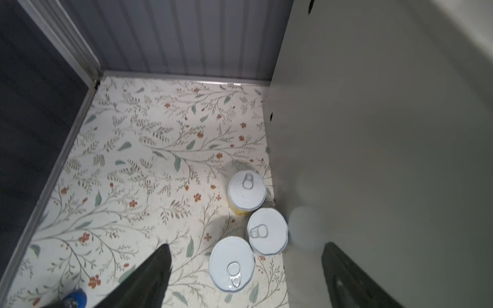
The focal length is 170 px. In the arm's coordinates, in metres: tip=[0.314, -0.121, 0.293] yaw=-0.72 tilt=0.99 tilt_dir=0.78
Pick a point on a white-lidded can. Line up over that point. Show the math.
White-lidded can: at (231, 261)
Where the gripper would land: (230, 259)
Error right in the picture ≈ 0.003 m
Error up in the picture ≈ -0.003 m
Picture right, in the arm's axes = (cos(yaw), sin(yaw)) = (cos(-0.72), sin(-0.72)) = (0.752, -0.659)
Picture up, in the arm's axes = (-sin(yaw), cos(yaw)) = (0.659, 0.752)
Move = error right × picture right + error up × picture up = 0.003 × (0.752, -0.659) + (-0.003) × (0.659, 0.752) = (0.000, -0.004) m
Goal = tip + move = (0.314, -0.121) + (0.000, -0.004) = (0.314, -0.125) m
Distance to move = √(0.000² + (-0.004)²) = 0.004 m
Lined up before moving (within 0.02 m)? 0.004 < 0.02, so yes
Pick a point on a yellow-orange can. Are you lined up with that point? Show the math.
Yellow-orange can: at (247, 190)
Where the gripper would land: (230, 259)
Error right in the picture ≈ 0.029 m
Error up in the picture ≈ 0.108 m
Picture right, in the arm's axes = (cos(yaw), sin(yaw)) = (cos(-0.72), sin(-0.72)) = (0.752, -0.659)
Picture up, in the arm's axes = (-sin(yaw), cos(yaw)) = (0.659, 0.752)
Move = error right × picture right + error up × picture up = 0.029 × (0.752, -0.659) + 0.108 × (0.659, 0.752) = (0.093, 0.062) m
Goal = tip + move = (0.314, -0.121) + (0.093, 0.062) = (0.407, -0.059) m
Distance to move = √(0.093² + 0.062²) = 0.112 m
Lined up (within 0.02 m)? 0.112 ≥ 0.02, so no
